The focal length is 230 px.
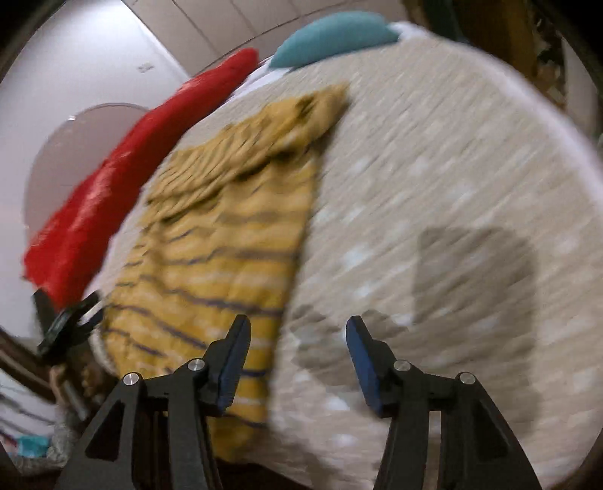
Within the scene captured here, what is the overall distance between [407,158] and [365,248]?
0.346 feet

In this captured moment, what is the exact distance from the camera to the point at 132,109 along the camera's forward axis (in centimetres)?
113.8

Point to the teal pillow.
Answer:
(335, 38)

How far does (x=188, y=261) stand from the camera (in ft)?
0.801

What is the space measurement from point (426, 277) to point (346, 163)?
14.4 cm

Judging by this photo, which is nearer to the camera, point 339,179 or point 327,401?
point 327,401

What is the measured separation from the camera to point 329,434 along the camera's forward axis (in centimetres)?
11.2

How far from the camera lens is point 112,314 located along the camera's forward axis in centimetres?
25.6

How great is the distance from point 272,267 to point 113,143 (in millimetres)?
1732

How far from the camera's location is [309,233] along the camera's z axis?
197 millimetres

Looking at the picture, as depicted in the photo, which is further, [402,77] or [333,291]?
[402,77]

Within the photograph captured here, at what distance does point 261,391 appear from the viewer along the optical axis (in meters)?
0.144

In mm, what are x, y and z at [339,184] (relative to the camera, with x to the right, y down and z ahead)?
(41, -66, 209)

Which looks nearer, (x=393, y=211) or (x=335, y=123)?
(x=393, y=211)

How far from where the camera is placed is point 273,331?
0.162 m

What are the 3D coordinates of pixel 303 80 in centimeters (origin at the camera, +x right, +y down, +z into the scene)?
(1.6, -42.0, 43.8)

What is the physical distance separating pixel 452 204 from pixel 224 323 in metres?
0.196

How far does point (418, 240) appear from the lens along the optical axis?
14.6 centimetres
